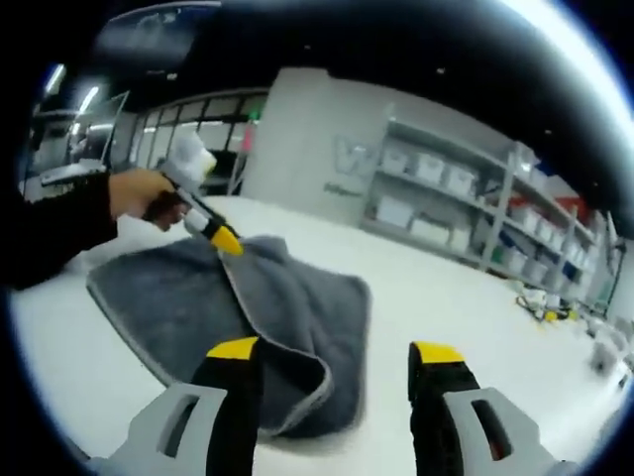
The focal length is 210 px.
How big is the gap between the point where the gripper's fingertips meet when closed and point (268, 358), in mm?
95

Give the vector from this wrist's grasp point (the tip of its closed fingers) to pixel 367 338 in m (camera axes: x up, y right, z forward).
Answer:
(-0.055, 0.034, 0.112)

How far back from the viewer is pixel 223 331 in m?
0.181

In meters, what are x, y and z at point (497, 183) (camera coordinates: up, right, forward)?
(0.901, 2.339, 2.159)

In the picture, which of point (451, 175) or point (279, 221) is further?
point (451, 175)

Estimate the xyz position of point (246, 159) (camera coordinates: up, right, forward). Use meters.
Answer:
(1.252, -1.183, 2.600)

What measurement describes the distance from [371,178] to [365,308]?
1881 mm

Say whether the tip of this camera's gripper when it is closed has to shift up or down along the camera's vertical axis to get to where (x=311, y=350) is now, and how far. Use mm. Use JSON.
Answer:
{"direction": "down", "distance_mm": 47}

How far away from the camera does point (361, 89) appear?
2318mm

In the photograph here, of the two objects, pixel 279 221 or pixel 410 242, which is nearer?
pixel 279 221

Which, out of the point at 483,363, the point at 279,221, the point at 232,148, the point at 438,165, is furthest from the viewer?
the point at 232,148

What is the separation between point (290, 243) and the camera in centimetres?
54.0

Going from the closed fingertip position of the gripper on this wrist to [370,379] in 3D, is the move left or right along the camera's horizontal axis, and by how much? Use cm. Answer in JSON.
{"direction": "right", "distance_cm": 2.9}

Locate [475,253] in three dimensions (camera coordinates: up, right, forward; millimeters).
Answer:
(-68, 1992, 2394)

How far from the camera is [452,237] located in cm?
220.4

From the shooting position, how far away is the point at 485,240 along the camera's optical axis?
240.0cm

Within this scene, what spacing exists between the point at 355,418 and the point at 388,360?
0.094 m

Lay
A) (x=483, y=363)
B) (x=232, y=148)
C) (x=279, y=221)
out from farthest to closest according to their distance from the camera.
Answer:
(x=232, y=148), (x=279, y=221), (x=483, y=363)

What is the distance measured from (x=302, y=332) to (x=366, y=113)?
2.962m

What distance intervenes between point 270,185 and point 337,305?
108.93 inches

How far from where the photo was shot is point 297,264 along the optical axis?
1.317ft

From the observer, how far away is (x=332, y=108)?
2.446 metres

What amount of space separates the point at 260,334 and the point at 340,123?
9.568 feet

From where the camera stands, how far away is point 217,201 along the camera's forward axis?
0.824m

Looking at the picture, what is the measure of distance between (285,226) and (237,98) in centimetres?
425.5

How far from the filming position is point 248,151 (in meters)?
2.551

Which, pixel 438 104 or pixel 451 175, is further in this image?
pixel 438 104
